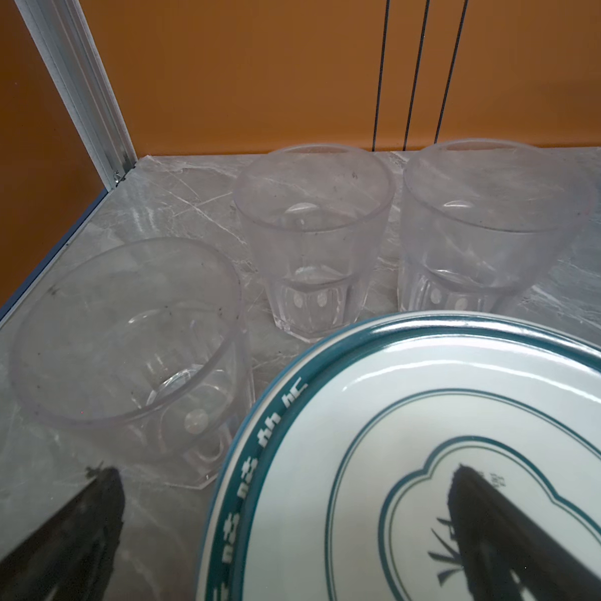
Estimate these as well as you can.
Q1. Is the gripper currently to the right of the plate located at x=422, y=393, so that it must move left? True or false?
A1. False

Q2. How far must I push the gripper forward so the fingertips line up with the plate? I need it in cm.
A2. 5

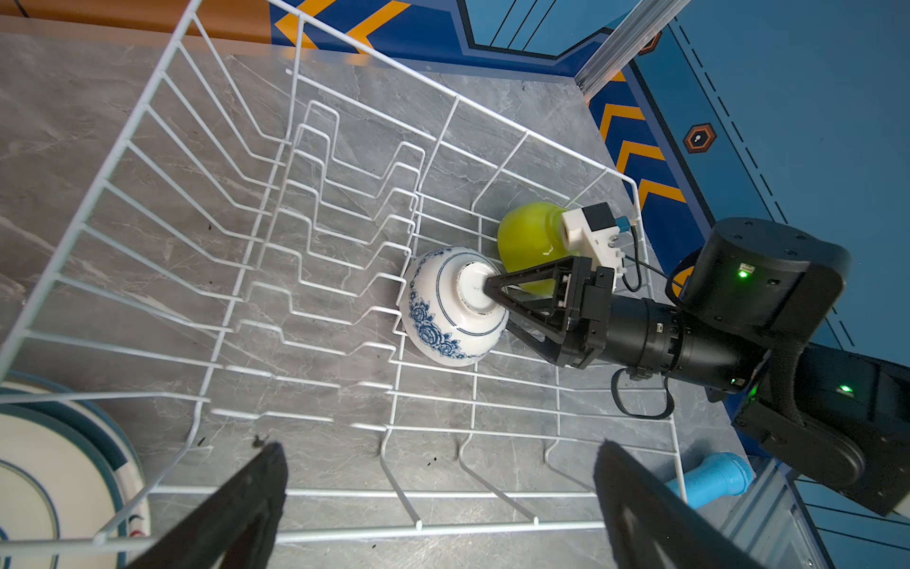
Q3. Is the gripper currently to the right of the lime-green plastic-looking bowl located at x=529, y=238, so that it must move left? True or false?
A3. False

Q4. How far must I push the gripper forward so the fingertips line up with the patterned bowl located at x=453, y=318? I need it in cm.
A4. 17

